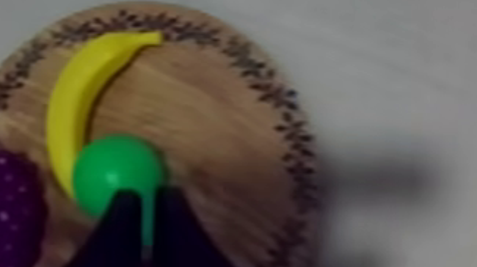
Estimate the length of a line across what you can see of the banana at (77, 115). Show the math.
True span ≈ 12.0 cm
Opposite edges: (50, 163), (125, 32)
Span in the image = √((125 − 50)² + (163 − 32)²) = 151 px
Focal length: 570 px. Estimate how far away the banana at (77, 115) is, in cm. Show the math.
Distance = focal length × true span ÷ span in the image = 570 × 12.0 ÷ 151 = 45.3 cm
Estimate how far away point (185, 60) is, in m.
0.456
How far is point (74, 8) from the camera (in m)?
0.507
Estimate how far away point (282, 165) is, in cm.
40.8
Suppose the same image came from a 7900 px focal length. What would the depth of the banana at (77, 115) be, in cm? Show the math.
Distance = focal length × true span ÷ span in the image = 7900 × 12.0 ÷ 151 = 627.8 cm
